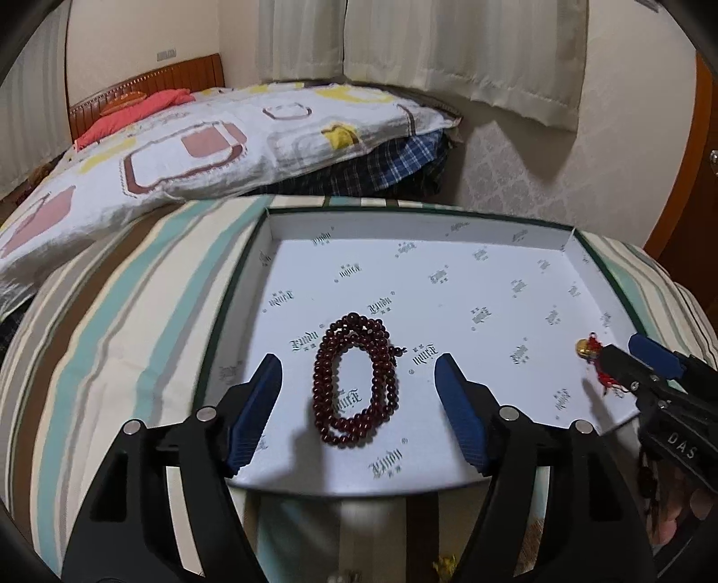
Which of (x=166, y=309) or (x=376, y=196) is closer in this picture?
(x=166, y=309)

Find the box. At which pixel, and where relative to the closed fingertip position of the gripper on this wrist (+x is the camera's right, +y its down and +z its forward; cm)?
(417, 228), offset (5.3, -9.0, 11.3)

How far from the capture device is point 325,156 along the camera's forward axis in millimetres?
525

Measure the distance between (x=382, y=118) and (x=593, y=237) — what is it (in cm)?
54.7

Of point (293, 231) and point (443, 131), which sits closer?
point (293, 231)

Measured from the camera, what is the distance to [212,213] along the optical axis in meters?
0.302

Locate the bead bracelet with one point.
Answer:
(356, 381)

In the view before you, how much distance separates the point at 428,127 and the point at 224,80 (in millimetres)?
2141

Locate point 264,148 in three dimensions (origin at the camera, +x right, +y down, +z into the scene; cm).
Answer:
(-18.3, -27.4, 46.5)

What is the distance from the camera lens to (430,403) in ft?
0.482

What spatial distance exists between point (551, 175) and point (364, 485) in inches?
34.38

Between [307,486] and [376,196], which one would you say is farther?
[376,196]

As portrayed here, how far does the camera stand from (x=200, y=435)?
6.1 cm

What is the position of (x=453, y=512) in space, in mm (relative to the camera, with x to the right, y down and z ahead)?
(48, 115, 101)

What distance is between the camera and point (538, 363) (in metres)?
0.164

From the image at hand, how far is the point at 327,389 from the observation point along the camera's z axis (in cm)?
14.3

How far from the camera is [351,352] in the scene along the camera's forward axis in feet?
0.554

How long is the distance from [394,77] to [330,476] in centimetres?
100.4

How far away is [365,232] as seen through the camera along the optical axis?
0.244 metres
